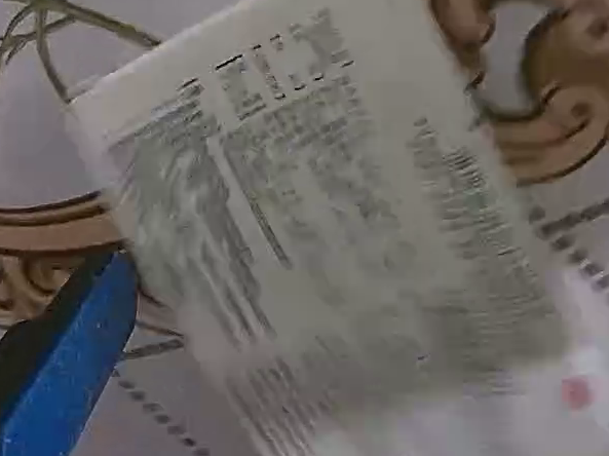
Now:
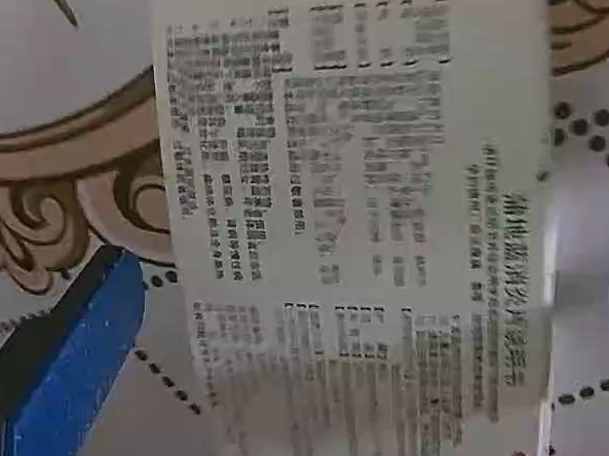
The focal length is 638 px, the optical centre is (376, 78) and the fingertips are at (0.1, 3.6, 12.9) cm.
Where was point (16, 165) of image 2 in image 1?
[27, 238]
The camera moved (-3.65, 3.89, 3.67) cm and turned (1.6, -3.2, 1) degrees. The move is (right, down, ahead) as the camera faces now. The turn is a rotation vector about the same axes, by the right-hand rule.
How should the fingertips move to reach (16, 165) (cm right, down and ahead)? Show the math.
In image 1: (27, 238)
Lens distortion: too large to triangulate
Estimated depth ~ 14.9 cm
Right of the camera ~ -9.6 cm
Down from the camera ~ 2.3 cm
Offset = (right, down, depth) - fingertips = (-9.6, 2.3, 14.9) - (0.1, 3.6, 12.9) = (-9.7, -1.3, 2.0) cm
If I closed now, would that point be between the fingertips? no
